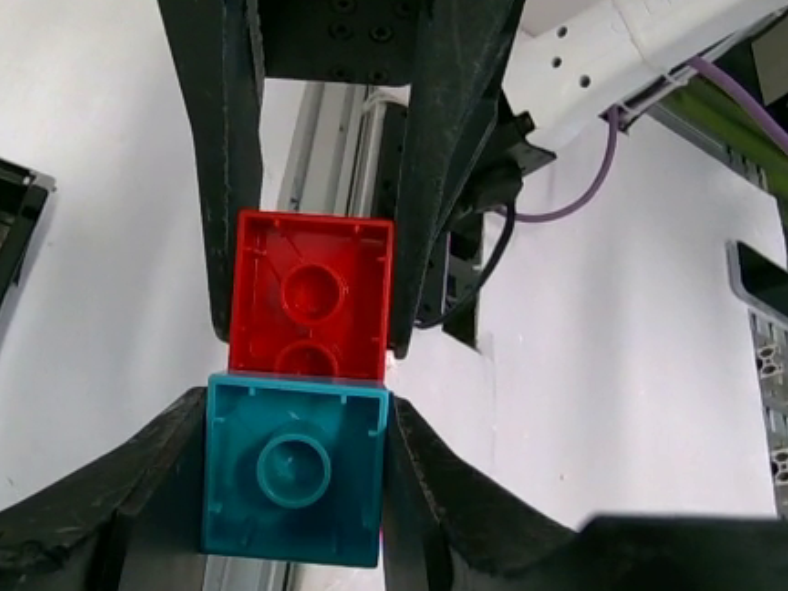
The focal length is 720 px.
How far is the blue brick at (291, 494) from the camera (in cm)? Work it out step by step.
Physical size ≈ 3.2 cm
Edges: (287, 559), (299, 380)
Apparent size = sqrt((299 - 287)^2 + (559 - 380)^2) = 179 px
Distance from the camera = focal length * physical size / apparent size = 720 * 3.2 / 179 = 12.9 cm
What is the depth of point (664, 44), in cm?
40.4
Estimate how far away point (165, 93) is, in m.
0.524
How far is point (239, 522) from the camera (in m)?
0.128
